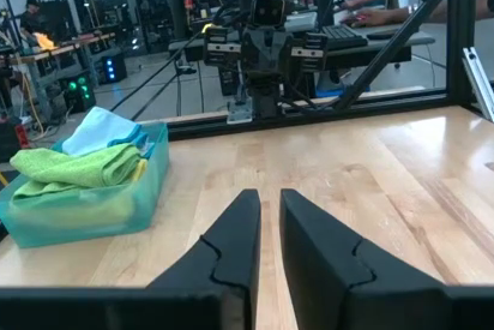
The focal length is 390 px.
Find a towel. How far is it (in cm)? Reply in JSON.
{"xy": [104, 131], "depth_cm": 57.2}
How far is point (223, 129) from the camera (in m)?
0.76
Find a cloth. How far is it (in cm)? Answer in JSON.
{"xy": [59, 173], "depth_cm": 46.1}
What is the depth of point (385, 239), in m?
0.39
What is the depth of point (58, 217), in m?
0.46
